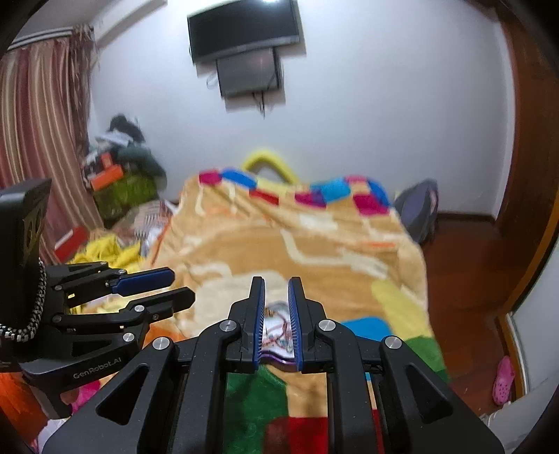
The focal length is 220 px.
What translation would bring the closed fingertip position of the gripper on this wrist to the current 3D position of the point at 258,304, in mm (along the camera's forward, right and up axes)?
(-38, -7, 4)

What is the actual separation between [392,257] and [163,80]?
179.7 cm

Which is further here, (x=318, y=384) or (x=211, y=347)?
(x=318, y=384)

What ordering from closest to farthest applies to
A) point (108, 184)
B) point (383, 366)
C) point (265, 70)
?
point (383, 366), point (265, 70), point (108, 184)

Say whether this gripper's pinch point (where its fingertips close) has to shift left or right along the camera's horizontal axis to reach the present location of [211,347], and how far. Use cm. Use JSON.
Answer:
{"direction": "left", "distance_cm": 2.2}

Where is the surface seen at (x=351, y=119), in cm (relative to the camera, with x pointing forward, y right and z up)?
(115.1, 49.1, 69.6)

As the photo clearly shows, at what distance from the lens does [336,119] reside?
1178 mm

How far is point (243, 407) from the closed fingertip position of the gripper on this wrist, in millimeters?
174

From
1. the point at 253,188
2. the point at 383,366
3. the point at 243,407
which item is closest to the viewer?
the point at 383,366

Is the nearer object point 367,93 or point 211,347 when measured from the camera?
point 211,347

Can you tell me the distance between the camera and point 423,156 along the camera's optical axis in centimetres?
114.5

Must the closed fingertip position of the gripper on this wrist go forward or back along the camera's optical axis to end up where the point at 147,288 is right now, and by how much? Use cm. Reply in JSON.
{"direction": "forward", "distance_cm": 2.5}

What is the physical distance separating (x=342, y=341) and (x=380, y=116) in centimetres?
142.9

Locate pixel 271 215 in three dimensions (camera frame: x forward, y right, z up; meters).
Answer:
(0.637, -0.001, 0.047)

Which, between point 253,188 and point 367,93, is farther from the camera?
point 367,93

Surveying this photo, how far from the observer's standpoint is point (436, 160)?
1.125m

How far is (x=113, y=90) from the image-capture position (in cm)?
124.4

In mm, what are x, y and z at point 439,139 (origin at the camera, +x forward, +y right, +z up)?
(1037, 1137, 625)

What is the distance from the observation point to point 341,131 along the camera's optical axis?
121.4cm

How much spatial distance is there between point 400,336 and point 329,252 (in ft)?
0.712

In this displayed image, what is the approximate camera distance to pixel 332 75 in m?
1.018

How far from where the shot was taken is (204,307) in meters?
0.329

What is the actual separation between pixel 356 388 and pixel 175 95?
1.771 m

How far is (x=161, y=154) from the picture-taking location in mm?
1557

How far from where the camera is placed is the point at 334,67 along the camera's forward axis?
0.986 m

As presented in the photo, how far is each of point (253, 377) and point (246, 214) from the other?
1.615 ft

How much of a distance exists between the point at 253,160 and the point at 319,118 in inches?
20.83
